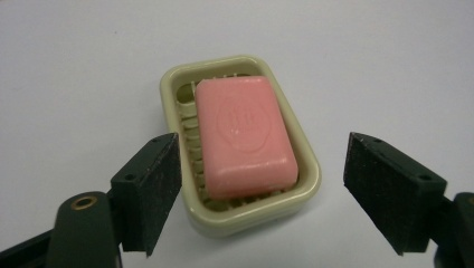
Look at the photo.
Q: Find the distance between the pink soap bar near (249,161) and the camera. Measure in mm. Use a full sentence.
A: Seen from the camera, the pink soap bar near (249,161) lies at a depth of 137 mm.
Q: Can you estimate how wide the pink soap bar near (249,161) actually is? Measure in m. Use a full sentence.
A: Measured across, the pink soap bar near (249,161) comes to 0.051 m.
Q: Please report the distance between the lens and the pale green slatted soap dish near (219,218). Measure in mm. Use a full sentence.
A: In camera coordinates, the pale green slatted soap dish near (219,218) has a depth of 131 mm.
